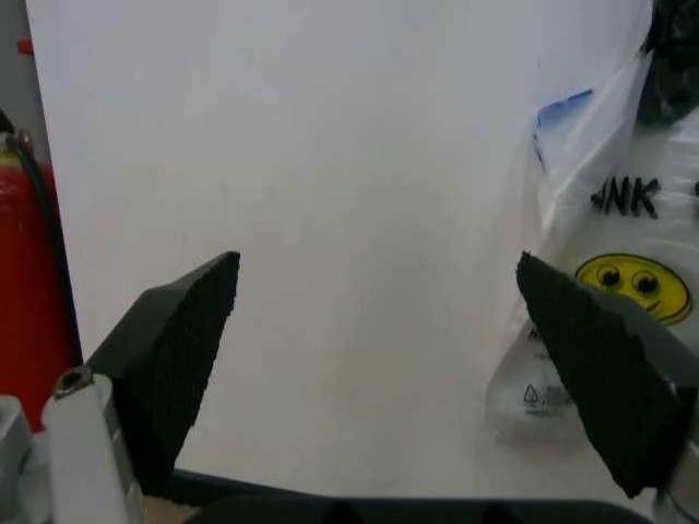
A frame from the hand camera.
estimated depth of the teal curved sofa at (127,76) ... Not in the image.
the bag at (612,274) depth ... 42.6 cm.
